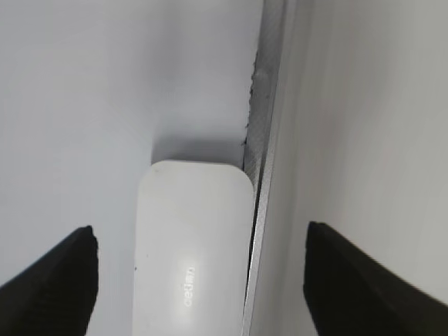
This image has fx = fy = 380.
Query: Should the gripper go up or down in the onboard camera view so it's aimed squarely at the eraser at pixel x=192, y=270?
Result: down
